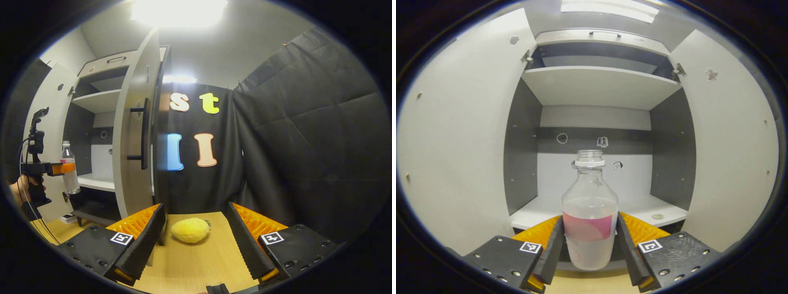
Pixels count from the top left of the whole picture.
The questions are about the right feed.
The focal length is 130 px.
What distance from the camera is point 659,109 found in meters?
0.487

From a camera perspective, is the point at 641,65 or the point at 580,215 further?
the point at 641,65

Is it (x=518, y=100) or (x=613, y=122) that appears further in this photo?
(x=613, y=122)

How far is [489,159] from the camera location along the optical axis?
0.197m

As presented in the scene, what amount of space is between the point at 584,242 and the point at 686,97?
469 millimetres

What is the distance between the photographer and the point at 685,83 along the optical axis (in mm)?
289

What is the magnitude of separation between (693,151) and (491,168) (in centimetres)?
50.5

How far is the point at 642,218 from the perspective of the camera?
0.305 meters

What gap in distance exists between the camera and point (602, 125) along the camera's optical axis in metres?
0.551

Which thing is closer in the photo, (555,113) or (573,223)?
(573,223)

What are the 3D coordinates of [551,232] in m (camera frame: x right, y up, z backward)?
(-0.036, -0.089, -0.092)

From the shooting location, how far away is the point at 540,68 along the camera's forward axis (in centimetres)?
29.8

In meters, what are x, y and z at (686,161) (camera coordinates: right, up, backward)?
(0.293, -0.050, -0.325)

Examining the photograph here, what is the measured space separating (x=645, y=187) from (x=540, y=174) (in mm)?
473

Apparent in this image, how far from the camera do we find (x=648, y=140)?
1.846 ft

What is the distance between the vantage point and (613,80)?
36.0 cm

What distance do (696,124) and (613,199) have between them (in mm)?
343
